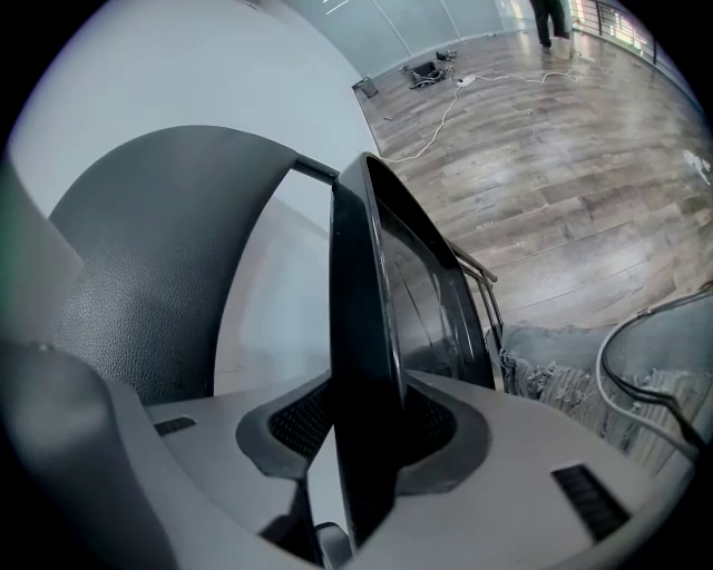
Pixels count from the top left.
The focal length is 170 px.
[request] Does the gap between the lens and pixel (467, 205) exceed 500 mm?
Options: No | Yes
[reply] Yes
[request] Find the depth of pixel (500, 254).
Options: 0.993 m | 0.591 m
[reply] 0.591 m
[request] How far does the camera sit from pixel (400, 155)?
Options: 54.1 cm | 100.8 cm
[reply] 100.8 cm
